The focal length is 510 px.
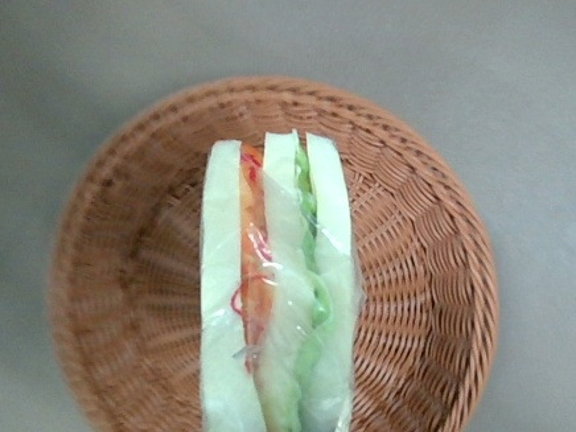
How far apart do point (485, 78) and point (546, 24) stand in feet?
0.17

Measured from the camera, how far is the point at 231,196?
14.3 cm

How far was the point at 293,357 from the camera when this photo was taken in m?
0.12

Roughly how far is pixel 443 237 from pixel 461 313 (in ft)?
0.17

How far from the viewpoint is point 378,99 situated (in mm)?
356

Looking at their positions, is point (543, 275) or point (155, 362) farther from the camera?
point (155, 362)

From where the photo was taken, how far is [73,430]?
42.9 centimetres

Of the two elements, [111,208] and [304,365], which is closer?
[304,365]

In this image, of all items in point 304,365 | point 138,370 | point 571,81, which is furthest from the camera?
point 138,370

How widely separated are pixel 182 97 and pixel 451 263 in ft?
0.65

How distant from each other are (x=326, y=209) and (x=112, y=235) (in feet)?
0.86

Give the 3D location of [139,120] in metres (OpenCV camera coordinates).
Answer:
(-0.090, -0.058, 0.330)

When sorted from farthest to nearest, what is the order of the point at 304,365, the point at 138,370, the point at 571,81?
the point at 138,370 > the point at 571,81 > the point at 304,365

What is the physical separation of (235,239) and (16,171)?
1.116ft

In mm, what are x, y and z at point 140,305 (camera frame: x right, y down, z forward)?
(-109, 67, 390)

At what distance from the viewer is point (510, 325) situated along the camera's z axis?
0.35 metres

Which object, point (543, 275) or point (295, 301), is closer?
point (295, 301)

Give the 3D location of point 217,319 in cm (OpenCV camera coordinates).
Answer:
(-1.7, 2.6, 12.9)

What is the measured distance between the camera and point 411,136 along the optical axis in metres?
0.30

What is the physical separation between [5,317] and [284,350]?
381 mm

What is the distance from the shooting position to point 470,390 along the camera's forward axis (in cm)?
31.0

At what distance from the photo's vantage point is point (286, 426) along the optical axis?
0.12 m

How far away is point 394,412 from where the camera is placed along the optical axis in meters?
0.35
